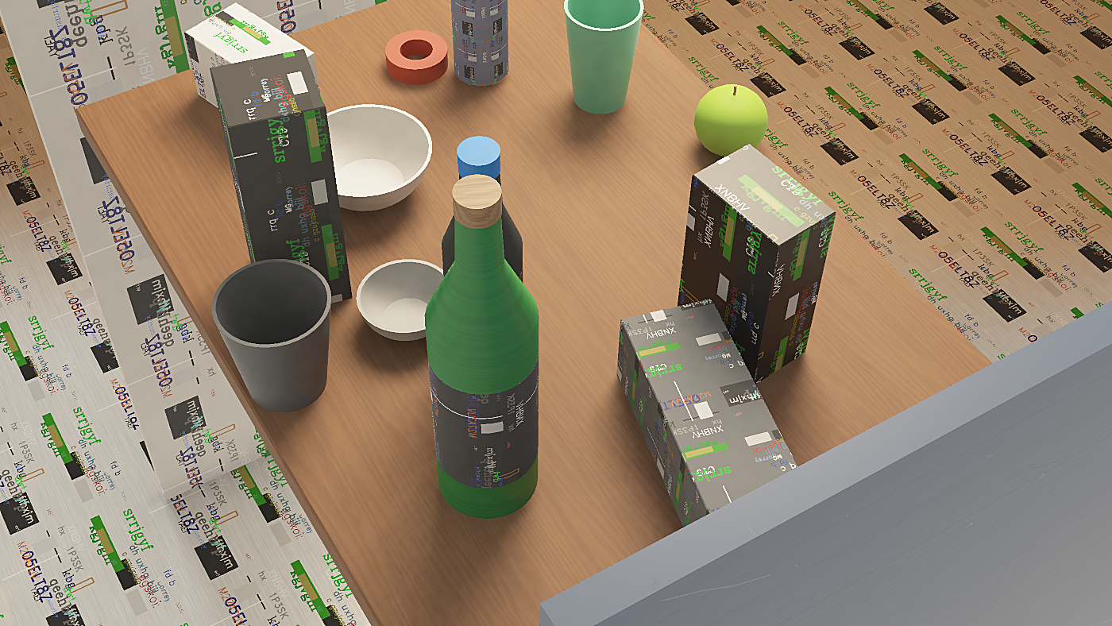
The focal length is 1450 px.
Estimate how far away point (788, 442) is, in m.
1.131
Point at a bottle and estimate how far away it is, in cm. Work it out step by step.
Pixel: (483, 365)
Endpoints: (426, 346), (538, 346)
Size in pixels = 538 - 426 = 112 px
Physical size ≈ 7.4 cm
Depth = focal length × physical size / size in pixels = 1450 × 7.4 / 112 = 95.8 cm
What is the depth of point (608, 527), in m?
1.078
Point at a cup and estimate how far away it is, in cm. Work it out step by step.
Pixel: (601, 51)
Endpoints: (569, 57), (633, 57)
Size in pixels = 633 - 569 = 64 px
Physical size ≈ 5.8 cm
Depth = focal length × physical size / size in pixels = 1450 × 5.8 / 64 = 131.4 cm
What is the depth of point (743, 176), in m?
1.092
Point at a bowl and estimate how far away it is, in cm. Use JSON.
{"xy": [399, 298], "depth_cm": 121.9}
